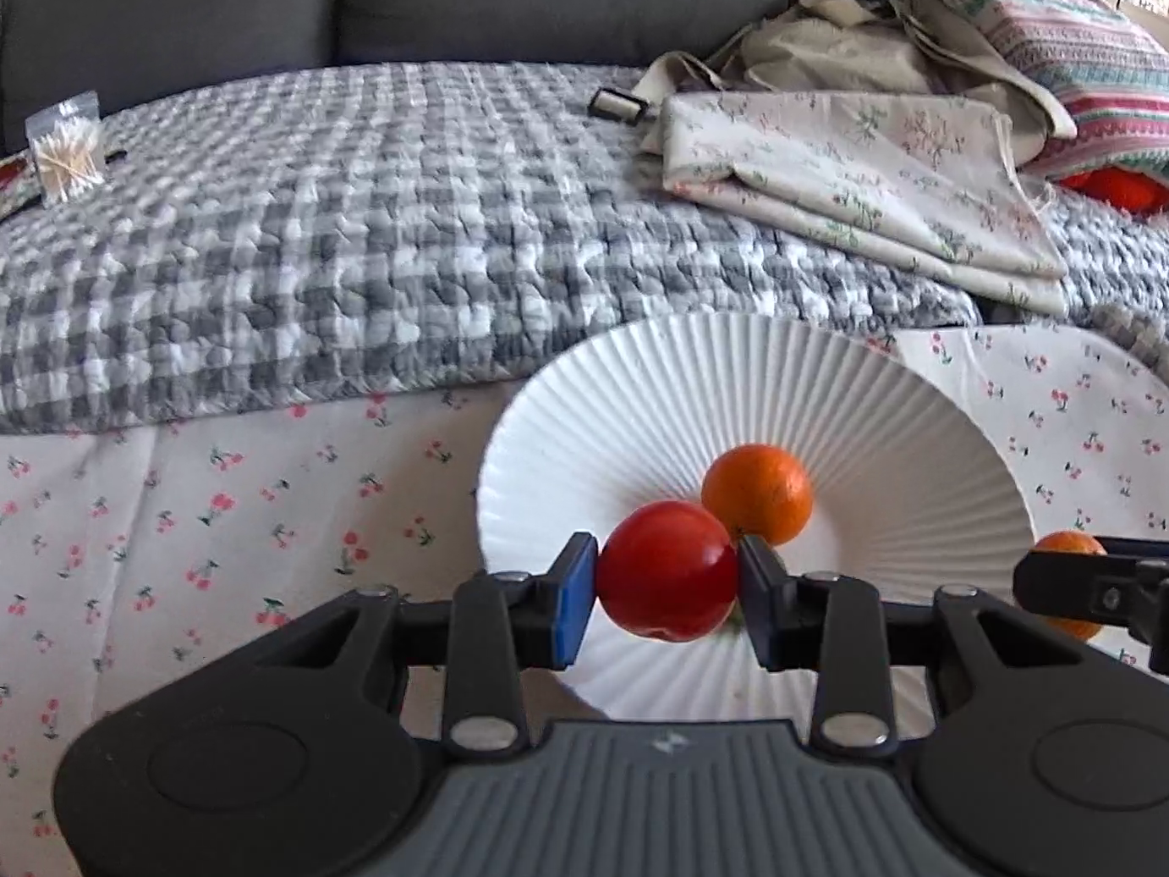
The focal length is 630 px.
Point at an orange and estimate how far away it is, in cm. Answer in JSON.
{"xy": [756, 496], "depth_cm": 22.8}
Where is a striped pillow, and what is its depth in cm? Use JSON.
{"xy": [1091, 52], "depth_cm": 48.0}
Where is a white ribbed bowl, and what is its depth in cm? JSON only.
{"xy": [591, 382], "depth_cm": 27.0}
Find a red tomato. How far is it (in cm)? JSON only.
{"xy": [667, 570], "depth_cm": 13.6}
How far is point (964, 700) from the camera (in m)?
0.07
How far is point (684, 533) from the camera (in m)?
0.14
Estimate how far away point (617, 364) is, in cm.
27.9
